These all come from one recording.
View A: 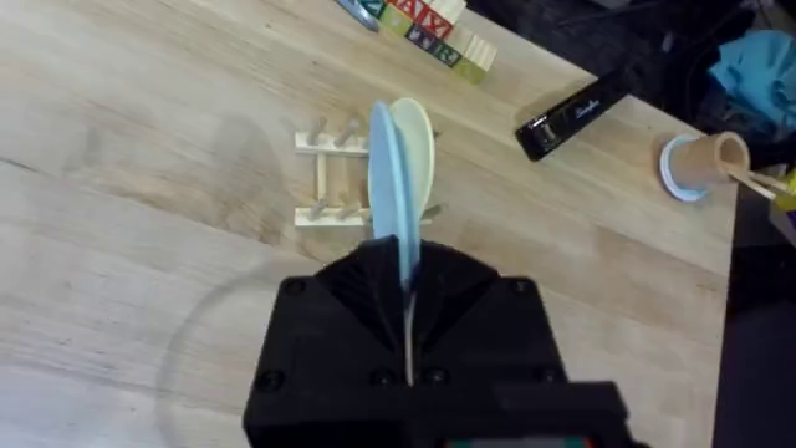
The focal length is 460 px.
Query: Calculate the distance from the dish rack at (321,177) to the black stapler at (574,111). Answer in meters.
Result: 0.26 metres
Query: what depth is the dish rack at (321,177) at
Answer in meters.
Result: 0.41 metres
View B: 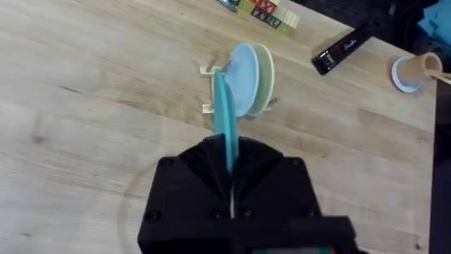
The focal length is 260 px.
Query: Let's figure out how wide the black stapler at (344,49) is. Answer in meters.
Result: 0.03 metres
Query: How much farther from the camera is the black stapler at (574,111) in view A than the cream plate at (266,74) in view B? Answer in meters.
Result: 0.07 metres
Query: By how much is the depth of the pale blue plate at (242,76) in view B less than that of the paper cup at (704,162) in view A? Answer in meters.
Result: 0.11 metres
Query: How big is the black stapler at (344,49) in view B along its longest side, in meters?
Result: 0.15 metres
